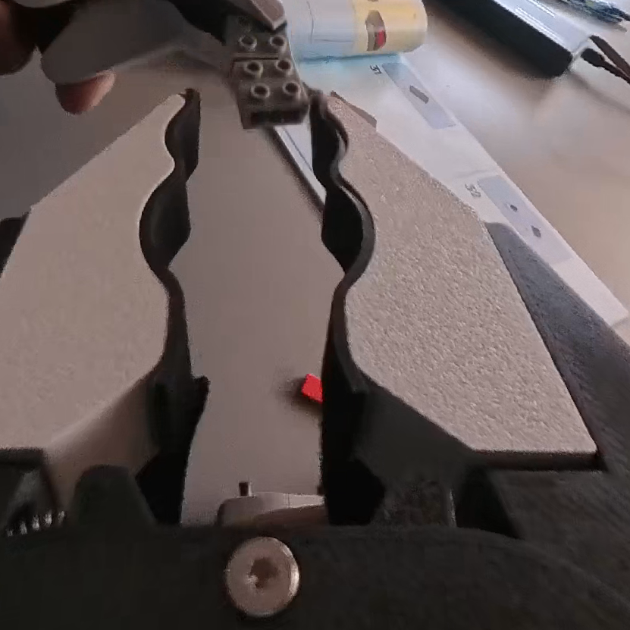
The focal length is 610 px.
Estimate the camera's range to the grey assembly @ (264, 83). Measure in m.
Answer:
0.143m
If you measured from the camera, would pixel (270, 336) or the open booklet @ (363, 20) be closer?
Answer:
pixel (270, 336)
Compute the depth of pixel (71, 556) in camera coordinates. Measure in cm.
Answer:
5.7cm
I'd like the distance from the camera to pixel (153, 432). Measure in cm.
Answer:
7.6cm
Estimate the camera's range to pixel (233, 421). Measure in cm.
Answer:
20.8cm
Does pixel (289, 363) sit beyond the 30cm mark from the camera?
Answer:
no
